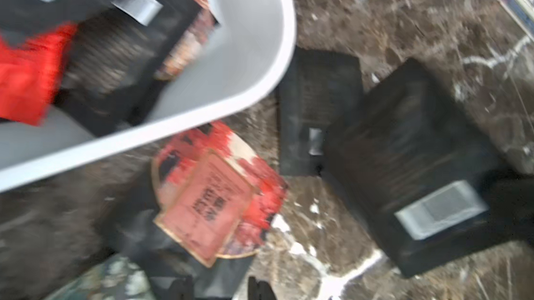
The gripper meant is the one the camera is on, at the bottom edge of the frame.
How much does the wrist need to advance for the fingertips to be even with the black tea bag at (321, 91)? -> ~6 in
